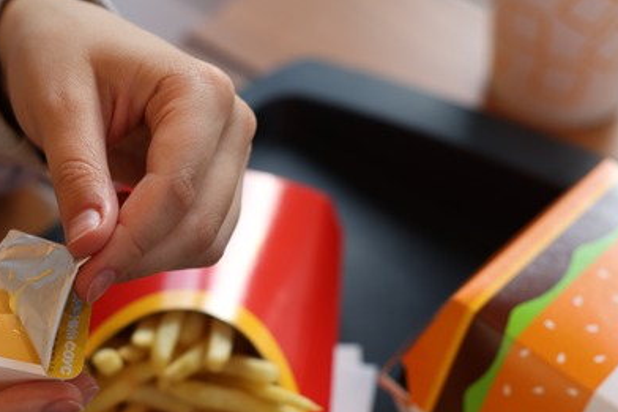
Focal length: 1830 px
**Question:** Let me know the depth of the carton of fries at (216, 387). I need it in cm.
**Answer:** Around 64.8cm.

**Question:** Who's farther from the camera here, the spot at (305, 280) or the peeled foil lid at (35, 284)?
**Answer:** I'd go with the spot at (305, 280).

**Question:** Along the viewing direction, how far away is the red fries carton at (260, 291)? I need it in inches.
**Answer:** That's 26.4in.

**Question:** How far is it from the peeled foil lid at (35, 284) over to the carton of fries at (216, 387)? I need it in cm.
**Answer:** Just about 10.9cm.

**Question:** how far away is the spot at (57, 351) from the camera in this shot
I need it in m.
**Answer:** The spot at (57, 351) sits about 0.560m away.

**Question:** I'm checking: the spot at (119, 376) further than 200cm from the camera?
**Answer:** no

